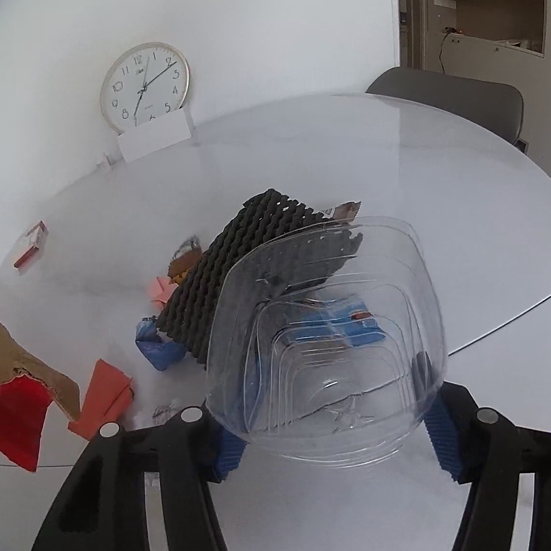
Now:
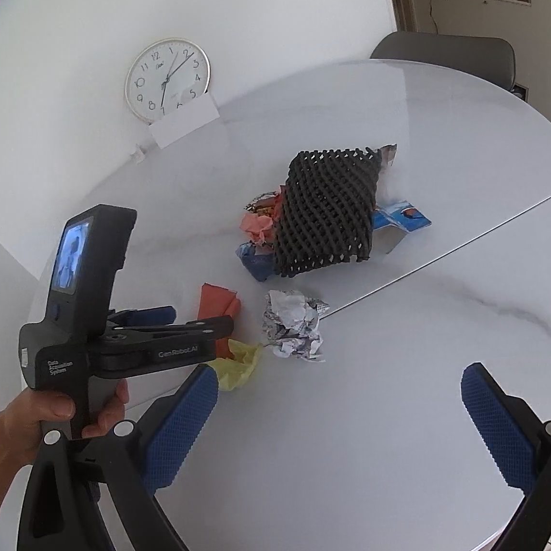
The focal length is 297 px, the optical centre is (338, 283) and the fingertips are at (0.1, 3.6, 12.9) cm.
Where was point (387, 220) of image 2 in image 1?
[327, 328]
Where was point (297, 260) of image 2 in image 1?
[195, 356]
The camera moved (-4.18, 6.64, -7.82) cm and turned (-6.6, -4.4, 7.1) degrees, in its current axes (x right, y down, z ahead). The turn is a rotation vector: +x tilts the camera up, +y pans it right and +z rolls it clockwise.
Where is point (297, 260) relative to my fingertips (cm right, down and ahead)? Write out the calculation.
In image 1: (195, 356)
Lens distortion: too large to triangulate
Estimated depth ≈ 25.1 cm
Right of the camera = (x - centre x) · depth / focal length = (297 - 338) · 25.1 / 297 = -3.5 cm
Down from the camera = (y - centre y) · depth / focal length = (260 - 283) · 25.1 / 297 = -1.9 cm
Offset = (right, down, depth) - fingertips = (-3.5, -1.9, 25.1) - (0.1, 3.6, 12.9) = (-3.6, -5.5, 12.2) cm
If I closed now, would that point be between the fingertips? no
